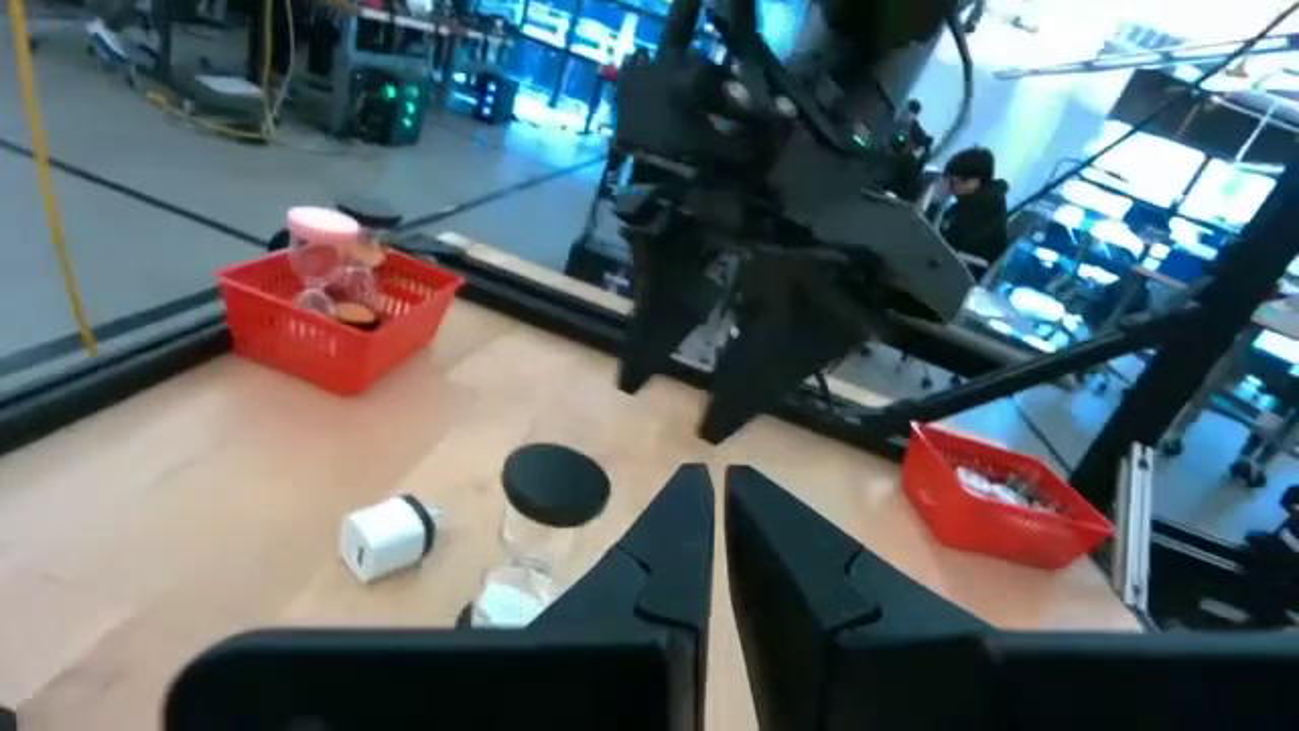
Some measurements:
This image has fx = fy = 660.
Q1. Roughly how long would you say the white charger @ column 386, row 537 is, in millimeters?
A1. Looks like 46 mm.

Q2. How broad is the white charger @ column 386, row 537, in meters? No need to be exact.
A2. About 0.03 m across.

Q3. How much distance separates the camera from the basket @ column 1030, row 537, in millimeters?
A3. Roughly 534 mm from the viewpoint.

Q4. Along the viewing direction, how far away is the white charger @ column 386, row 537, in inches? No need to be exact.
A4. Approximately 12 in.

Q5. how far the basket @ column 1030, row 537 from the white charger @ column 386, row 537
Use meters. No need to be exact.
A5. Best guess: 0.49 m.

